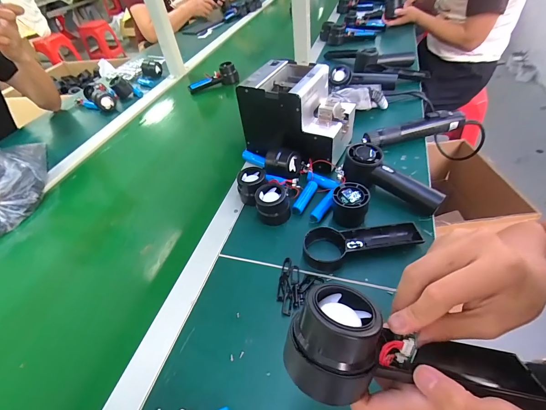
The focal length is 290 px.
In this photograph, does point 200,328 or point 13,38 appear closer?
point 200,328

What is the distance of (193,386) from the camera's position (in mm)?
309

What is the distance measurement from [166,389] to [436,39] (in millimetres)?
1343

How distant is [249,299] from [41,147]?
670 millimetres

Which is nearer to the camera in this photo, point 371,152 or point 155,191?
point 371,152

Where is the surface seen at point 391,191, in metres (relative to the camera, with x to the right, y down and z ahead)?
(0.188, -0.021, 0.456)

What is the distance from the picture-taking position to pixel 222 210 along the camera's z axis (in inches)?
20.20

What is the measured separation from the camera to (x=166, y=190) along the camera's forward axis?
1.087 meters

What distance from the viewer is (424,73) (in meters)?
0.718

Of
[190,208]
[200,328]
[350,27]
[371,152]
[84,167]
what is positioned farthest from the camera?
[190,208]

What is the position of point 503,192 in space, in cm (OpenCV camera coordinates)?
(81.9, -4.5, 102.2)

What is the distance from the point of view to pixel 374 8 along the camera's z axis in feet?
4.053

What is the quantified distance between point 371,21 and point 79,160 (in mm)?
1112

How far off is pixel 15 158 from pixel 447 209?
1287 millimetres

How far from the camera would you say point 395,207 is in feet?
1.503

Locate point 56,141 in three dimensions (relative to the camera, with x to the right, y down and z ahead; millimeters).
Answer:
(-672, -198, 891)

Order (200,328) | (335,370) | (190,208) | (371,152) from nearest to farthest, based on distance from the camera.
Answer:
1. (335,370)
2. (200,328)
3. (371,152)
4. (190,208)

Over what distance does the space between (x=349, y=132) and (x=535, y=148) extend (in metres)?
1.606

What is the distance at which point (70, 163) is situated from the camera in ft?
2.227

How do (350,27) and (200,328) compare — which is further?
(350,27)

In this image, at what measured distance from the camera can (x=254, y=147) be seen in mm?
565

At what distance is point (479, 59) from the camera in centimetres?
104.2

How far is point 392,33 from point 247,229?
1.023 meters
